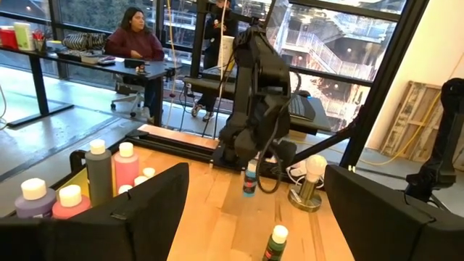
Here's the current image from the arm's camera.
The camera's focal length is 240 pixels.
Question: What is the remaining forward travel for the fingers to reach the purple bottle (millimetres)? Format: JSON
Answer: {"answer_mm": 199}

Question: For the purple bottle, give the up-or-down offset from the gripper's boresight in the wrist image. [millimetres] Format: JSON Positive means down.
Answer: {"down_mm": 167}

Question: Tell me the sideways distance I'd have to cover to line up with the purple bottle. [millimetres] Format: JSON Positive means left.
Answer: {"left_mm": 316}

